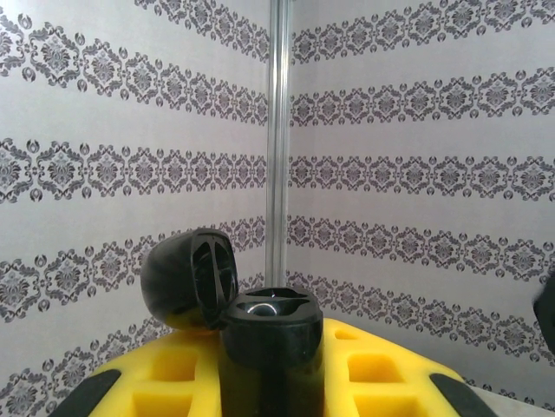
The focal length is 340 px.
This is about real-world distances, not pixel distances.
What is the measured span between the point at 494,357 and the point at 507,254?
0.186m

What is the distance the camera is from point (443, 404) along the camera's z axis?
0.054 metres

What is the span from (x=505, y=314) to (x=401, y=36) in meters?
0.527

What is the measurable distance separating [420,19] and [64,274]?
69.9cm

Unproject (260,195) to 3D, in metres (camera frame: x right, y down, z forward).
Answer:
(-0.025, -0.035, 0.770)

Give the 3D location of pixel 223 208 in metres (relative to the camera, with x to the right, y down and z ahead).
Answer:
(-0.095, -0.005, 0.669)

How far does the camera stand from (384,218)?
0.675 meters

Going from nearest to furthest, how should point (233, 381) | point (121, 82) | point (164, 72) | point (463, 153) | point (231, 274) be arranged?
point (233, 381), point (231, 274), point (121, 82), point (164, 72), point (463, 153)

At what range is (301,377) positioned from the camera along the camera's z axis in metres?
0.060

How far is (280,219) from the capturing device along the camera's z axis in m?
0.793

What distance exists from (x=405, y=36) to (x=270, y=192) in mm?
406

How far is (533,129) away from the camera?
53.2 centimetres

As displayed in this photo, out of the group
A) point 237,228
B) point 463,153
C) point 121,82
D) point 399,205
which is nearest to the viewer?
point 121,82

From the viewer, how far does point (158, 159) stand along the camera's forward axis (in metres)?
0.533

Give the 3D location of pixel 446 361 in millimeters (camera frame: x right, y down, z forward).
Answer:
(328, 282, 635)

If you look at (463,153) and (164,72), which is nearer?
(164,72)

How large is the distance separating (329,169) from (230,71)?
281 millimetres

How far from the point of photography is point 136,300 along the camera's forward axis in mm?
521

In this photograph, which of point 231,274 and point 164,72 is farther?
point 164,72

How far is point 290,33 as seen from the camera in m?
0.743

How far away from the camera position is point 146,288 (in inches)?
2.83

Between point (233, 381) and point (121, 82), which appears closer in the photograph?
point (233, 381)

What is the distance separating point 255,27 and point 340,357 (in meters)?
0.755
